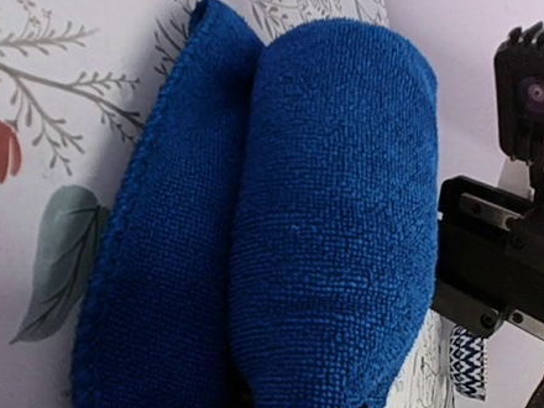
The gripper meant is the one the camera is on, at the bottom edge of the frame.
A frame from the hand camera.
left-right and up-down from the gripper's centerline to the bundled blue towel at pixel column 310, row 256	2 millimetres to the right, 41 millimetres up
